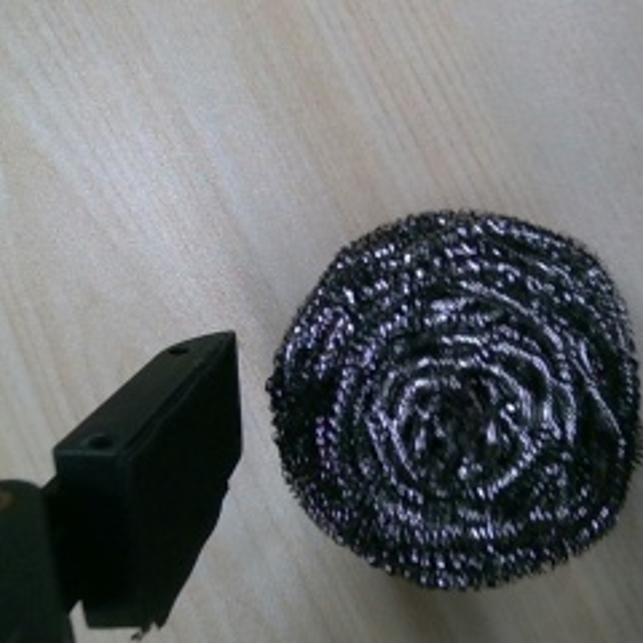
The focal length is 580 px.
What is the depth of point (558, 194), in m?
0.118
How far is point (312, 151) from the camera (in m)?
0.121
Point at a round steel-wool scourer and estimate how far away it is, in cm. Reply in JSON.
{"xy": [456, 381], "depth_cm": 8.2}
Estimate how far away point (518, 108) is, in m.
0.118
